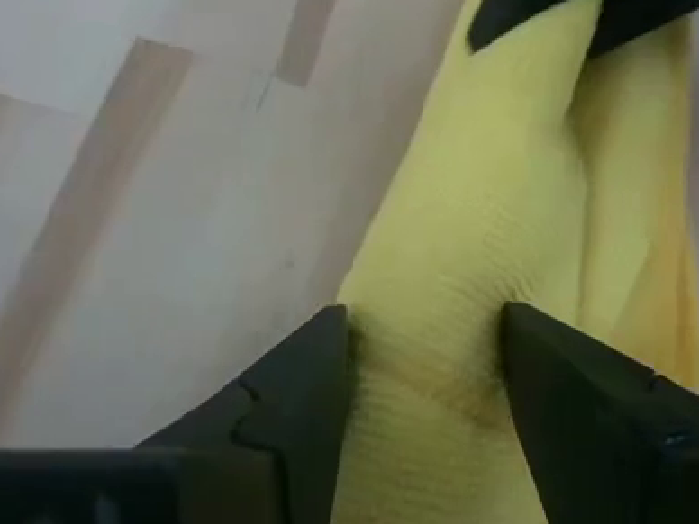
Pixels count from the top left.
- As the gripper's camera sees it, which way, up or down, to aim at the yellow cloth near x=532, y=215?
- Up
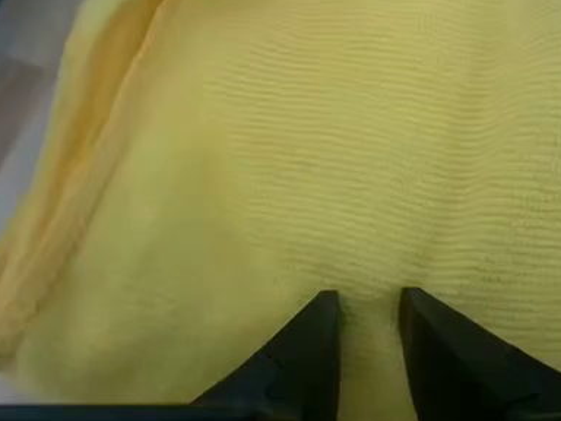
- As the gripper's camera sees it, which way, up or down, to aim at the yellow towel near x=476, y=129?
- Up
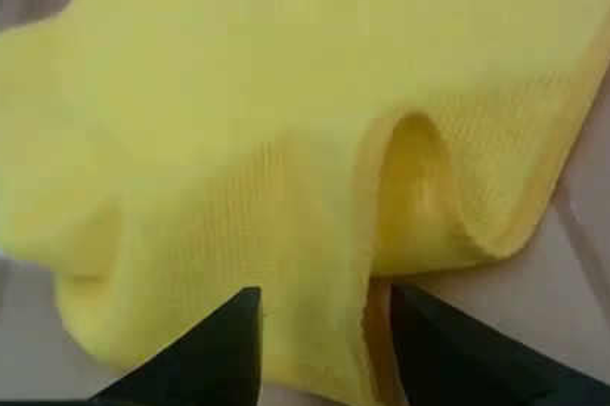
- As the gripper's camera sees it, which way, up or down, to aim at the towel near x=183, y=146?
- Up
